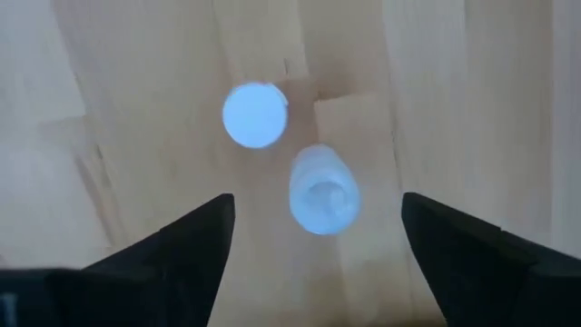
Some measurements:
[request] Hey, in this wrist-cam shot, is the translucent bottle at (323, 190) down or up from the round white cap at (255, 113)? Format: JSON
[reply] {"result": "down"}
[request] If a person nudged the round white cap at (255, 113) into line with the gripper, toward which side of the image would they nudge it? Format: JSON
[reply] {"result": "right"}
